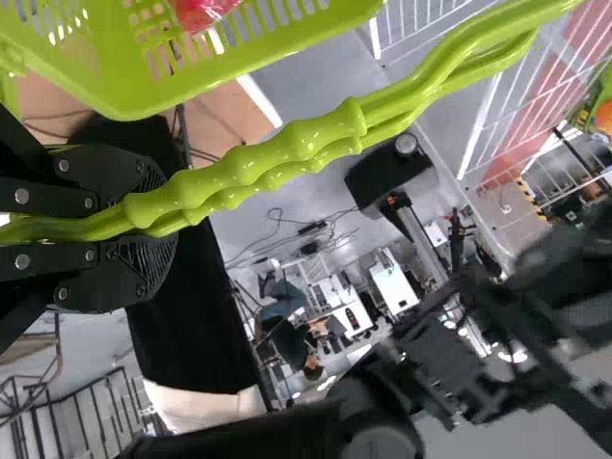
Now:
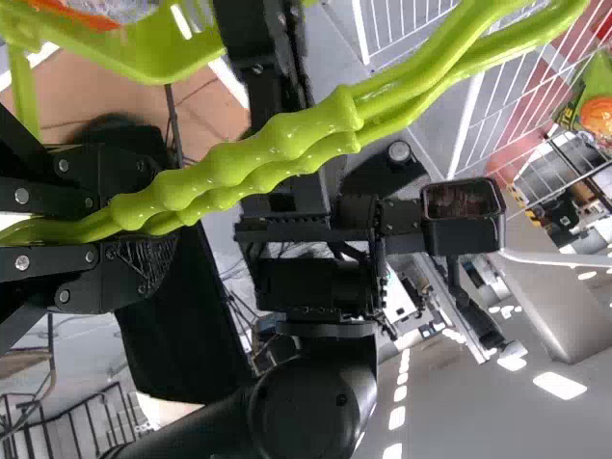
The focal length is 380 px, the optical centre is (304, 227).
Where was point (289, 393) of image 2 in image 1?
moved
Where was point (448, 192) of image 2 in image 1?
moved
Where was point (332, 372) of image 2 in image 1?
moved
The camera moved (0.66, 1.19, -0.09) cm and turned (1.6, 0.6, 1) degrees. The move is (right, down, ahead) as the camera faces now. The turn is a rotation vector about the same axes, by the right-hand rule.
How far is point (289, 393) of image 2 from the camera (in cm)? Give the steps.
Same point in image 1: it moved, so can't triangulate
Depth by eye: about 25.1 cm
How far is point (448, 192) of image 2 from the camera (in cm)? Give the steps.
Same point in image 1: it moved, so can't triangulate
Depth by eye: about 23.1 cm
